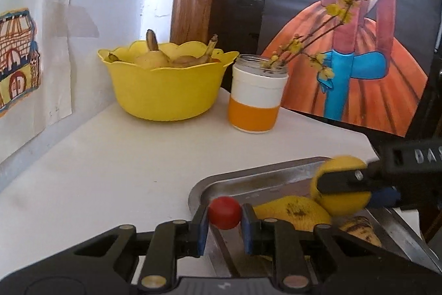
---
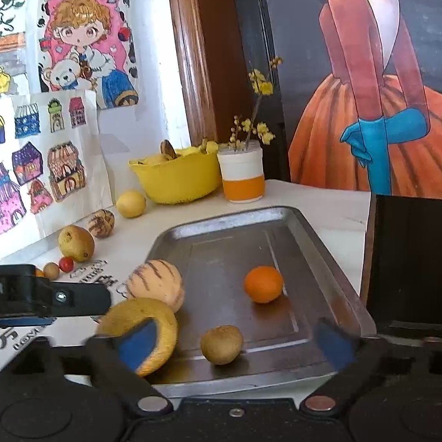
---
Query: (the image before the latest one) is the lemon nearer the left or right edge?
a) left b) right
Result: b) right
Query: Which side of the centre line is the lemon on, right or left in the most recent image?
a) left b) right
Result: a) left
